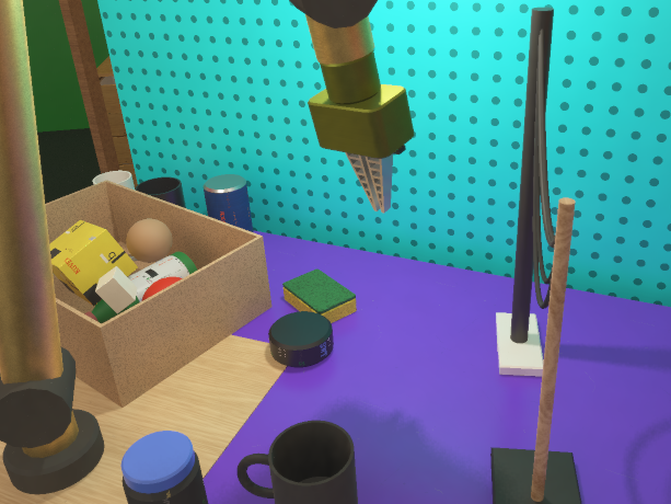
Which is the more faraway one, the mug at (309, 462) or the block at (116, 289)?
The block is farther.
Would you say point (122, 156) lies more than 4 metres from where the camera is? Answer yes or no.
No.
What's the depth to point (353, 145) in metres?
I'd say 0.659 metres.
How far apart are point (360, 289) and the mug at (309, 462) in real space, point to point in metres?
That's roughly 0.370 metres.
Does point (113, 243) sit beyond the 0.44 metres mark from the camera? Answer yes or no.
Yes.
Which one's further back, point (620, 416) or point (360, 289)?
Point (360, 289) is deeper.
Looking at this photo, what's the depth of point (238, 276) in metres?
Around 0.933 metres.
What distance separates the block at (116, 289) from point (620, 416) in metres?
Estimated: 0.644 metres.
